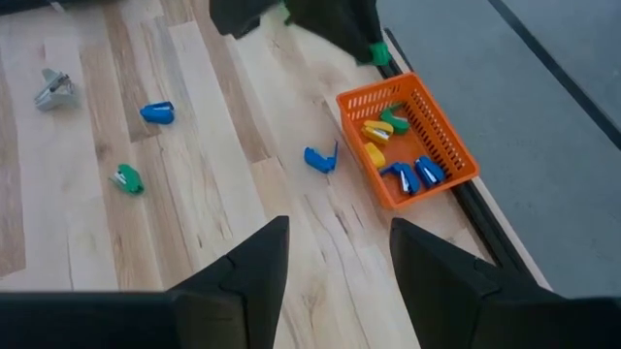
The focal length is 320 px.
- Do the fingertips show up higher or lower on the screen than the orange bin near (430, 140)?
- Lower.
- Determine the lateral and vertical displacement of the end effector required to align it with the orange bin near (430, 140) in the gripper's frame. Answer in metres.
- 0.141 m right, 0.043 m down.
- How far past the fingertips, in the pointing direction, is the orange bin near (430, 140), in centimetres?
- 29.7 cm.
